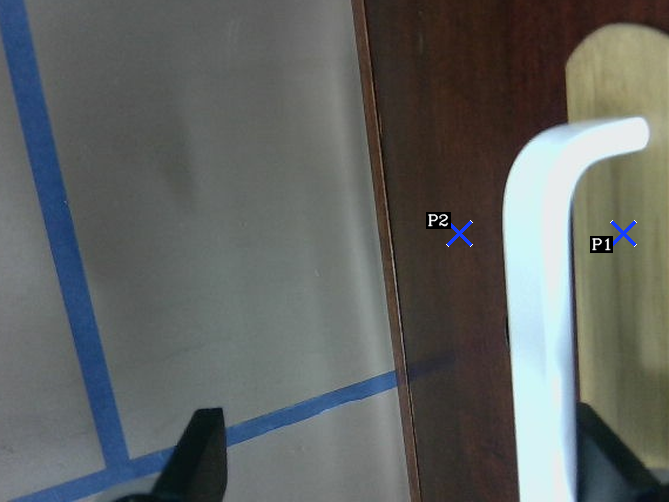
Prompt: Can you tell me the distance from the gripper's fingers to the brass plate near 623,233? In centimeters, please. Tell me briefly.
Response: It's 8.3 cm.

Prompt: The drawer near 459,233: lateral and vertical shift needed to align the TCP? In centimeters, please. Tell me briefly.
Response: 3.2 cm to the right and 4.7 cm up, then it's aligned.

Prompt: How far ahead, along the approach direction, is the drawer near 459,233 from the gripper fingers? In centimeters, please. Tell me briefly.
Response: Looks like 5.8 cm.

